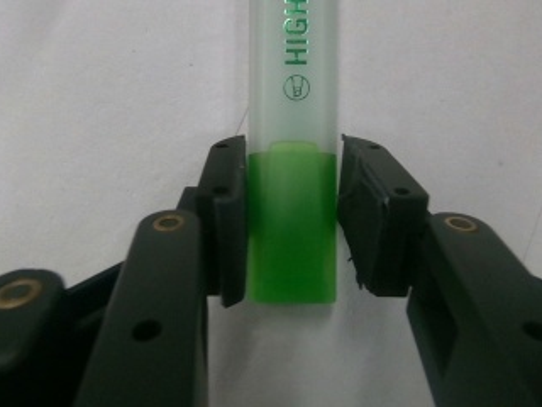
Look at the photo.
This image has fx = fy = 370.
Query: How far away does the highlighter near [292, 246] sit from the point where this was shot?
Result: around 9.1cm
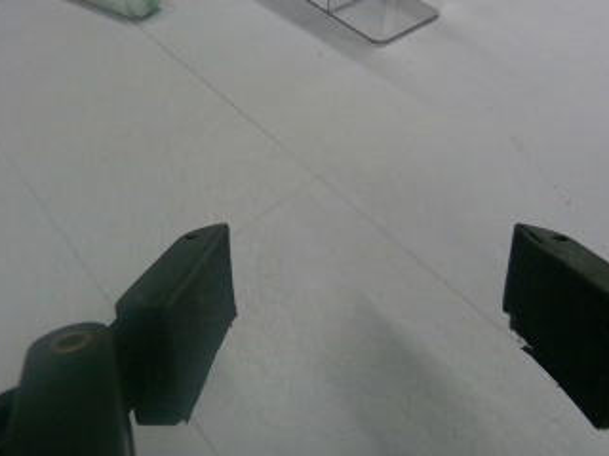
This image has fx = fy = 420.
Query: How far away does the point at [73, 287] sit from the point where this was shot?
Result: around 15.2cm
